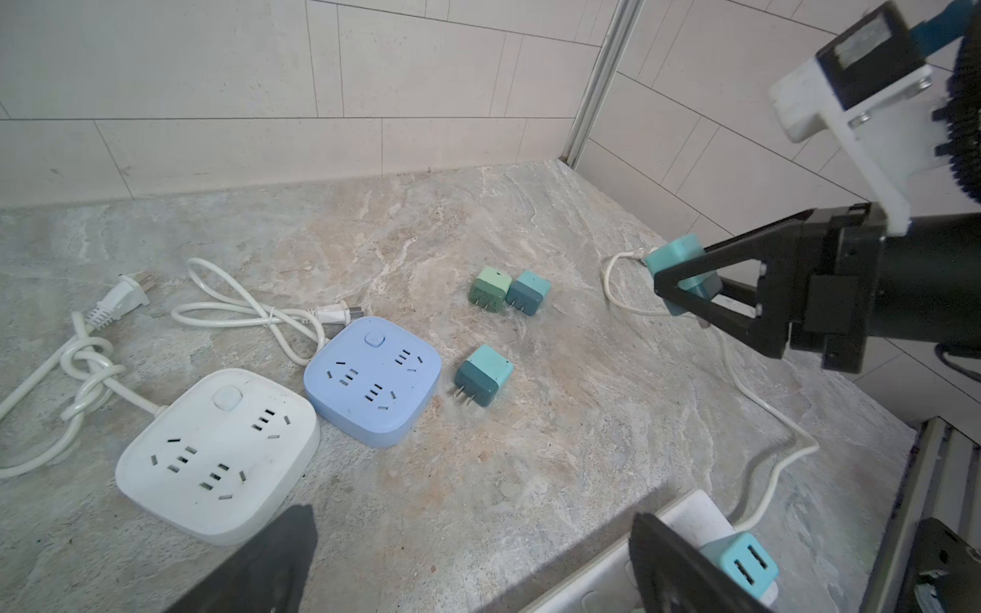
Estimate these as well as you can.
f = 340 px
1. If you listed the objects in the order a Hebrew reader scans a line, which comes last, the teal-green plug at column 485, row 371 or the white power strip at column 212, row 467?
the white power strip
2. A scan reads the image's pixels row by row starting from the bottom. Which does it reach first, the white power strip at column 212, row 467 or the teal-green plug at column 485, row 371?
the white power strip
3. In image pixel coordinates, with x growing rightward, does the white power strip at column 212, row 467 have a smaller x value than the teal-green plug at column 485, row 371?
yes
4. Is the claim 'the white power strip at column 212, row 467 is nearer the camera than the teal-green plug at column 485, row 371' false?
no
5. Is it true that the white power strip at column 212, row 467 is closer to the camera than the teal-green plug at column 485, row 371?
yes
